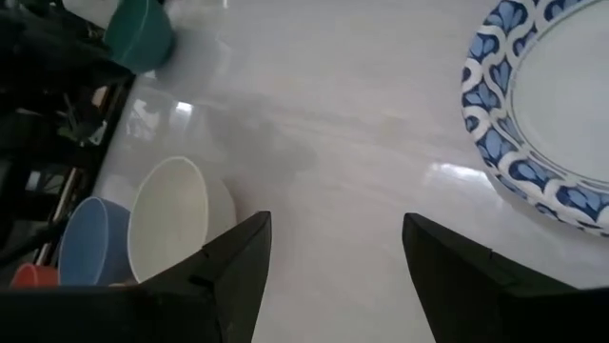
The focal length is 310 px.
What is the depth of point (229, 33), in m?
0.54
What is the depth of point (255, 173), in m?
0.41
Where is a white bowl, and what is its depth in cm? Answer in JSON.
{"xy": [183, 212], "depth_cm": 39.0}
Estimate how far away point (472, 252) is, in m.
0.07
